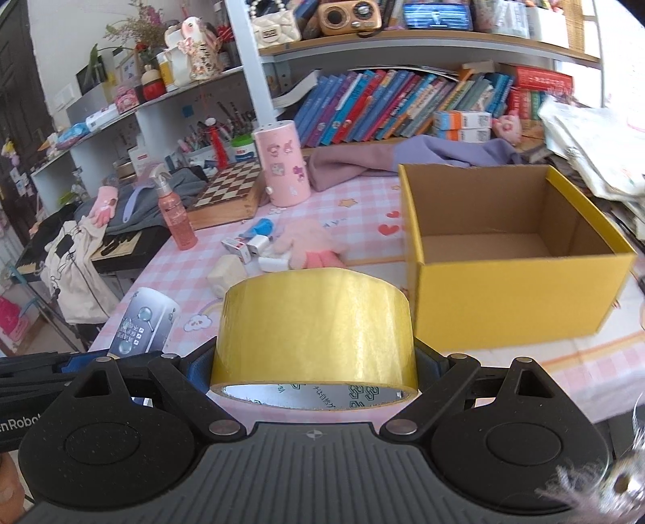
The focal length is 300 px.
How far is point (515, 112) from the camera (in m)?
0.567
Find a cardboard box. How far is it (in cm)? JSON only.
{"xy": [475, 293], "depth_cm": 21.8}
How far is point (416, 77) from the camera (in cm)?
60.2
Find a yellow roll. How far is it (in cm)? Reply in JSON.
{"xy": [307, 339], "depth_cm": 9.0}
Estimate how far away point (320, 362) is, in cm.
8.6
